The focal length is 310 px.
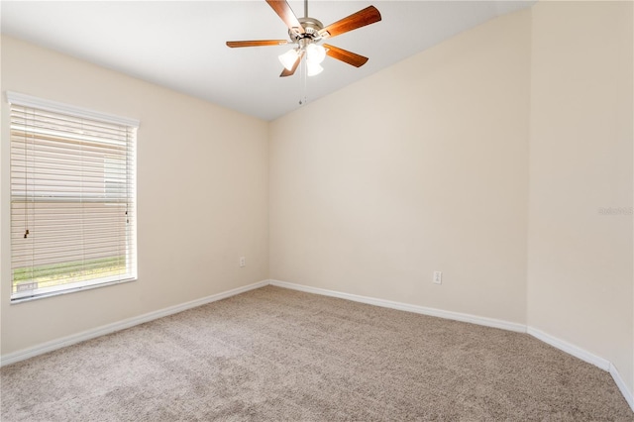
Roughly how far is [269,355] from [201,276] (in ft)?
5.15

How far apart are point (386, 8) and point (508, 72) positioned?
4.11ft

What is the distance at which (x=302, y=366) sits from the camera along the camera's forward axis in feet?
7.18

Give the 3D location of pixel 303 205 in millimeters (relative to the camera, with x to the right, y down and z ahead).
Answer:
(-179, -73, 4105)

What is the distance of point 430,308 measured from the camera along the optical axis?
3.17 meters

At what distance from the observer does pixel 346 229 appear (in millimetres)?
3740

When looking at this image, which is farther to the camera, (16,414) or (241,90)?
(241,90)

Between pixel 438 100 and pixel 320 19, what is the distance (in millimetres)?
1409

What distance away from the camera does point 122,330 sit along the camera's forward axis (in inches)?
110

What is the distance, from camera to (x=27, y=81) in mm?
2273

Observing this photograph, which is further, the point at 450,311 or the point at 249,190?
the point at 249,190

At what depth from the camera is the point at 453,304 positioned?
3.04 meters

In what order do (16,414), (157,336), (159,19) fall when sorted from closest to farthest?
(16,414) → (159,19) → (157,336)

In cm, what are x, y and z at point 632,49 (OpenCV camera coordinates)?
(190, -98, 185)

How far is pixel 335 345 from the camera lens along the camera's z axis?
251 cm

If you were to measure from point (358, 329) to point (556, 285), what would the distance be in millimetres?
1647

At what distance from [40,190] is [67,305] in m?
0.94

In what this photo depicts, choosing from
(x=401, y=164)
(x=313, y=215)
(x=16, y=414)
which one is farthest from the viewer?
(x=313, y=215)

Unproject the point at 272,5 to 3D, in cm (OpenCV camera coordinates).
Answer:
(-23, -106, 158)

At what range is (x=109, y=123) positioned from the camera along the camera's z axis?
2.74 metres

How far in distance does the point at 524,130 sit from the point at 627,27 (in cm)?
89

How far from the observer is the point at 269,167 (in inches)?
175

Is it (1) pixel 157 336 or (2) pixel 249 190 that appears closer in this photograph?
(1) pixel 157 336
